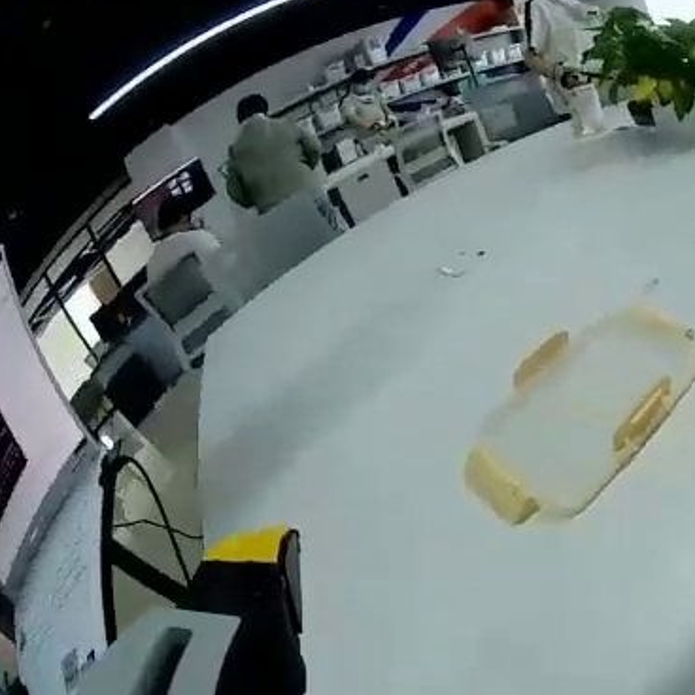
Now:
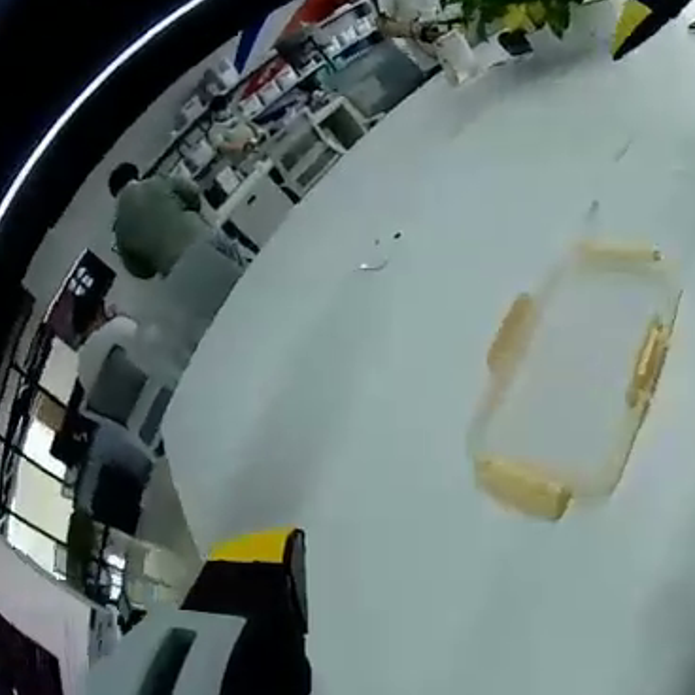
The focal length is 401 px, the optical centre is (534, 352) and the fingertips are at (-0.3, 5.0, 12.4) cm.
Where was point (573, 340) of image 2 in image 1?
[591, 383]
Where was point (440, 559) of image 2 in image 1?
[406, 529]
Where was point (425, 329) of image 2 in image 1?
[473, 339]
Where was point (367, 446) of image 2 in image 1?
[384, 420]
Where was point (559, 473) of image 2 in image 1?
[535, 487]
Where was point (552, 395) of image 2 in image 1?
[556, 422]
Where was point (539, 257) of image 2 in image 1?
[590, 309]
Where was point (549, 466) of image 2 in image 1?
[530, 478]
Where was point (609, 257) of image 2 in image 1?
[648, 323]
